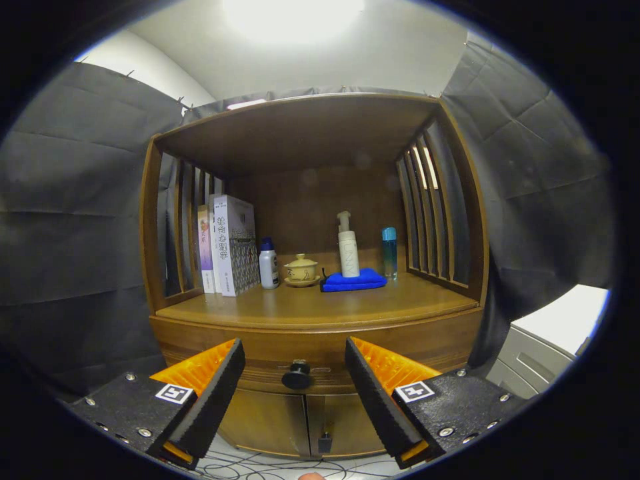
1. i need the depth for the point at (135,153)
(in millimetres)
683
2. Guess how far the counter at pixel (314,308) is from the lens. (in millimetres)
335
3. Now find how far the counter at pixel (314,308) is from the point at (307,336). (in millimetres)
82
